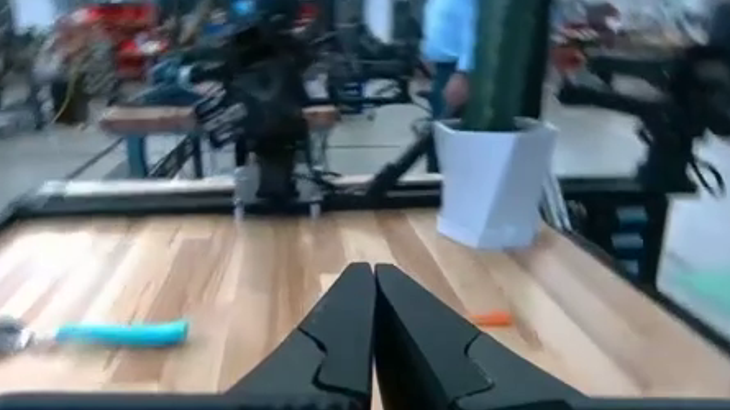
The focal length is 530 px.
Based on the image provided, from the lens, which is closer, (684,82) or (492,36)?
(492,36)

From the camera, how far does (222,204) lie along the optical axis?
74.9 cm

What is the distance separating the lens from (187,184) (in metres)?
0.82

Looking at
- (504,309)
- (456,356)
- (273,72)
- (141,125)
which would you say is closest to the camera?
(456,356)

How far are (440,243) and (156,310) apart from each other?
1.108ft

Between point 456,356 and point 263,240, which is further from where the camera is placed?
point 263,240

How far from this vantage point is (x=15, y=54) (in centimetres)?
408.4

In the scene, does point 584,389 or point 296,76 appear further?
point 296,76

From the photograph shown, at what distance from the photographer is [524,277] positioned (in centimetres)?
56.6

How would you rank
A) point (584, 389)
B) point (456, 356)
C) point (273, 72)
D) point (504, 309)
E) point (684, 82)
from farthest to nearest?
1. point (684, 82)
2. point (273, 72)
3. point (504, 309)
4. point (584, 389)
5. point (456, 356)

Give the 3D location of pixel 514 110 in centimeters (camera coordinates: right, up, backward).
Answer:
(17.3, 11.0, -62.9)

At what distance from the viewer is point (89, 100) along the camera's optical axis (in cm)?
419.7

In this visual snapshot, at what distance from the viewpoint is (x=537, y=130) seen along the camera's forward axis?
0.60 metres

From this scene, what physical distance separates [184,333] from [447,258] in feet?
1.00

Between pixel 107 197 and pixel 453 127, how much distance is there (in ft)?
1.67

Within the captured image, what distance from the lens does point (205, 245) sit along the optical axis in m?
0.64

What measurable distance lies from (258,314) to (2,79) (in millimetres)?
4809

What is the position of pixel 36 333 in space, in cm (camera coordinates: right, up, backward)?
(-27.7, -10.9, -42.9)

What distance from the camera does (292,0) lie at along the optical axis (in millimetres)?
584

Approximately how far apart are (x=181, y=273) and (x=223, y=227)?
14.7 cm

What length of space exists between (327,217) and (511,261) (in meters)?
0.26

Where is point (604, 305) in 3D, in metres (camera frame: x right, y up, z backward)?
(0.225, -0.095, -0.515)

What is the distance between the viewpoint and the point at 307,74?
60.3cm
